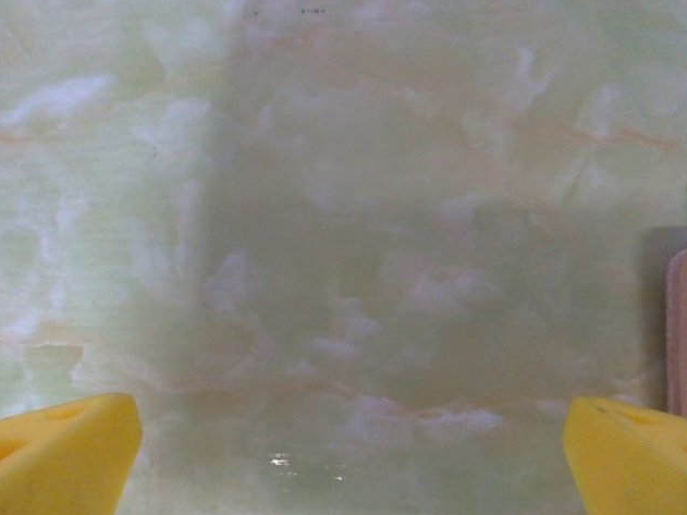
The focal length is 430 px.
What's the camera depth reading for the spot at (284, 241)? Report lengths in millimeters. About 101 mm.
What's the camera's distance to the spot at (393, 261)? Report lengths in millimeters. About 99 mm.
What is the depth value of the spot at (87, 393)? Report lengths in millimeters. About 107 mm.
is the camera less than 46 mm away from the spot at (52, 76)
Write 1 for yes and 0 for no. 0
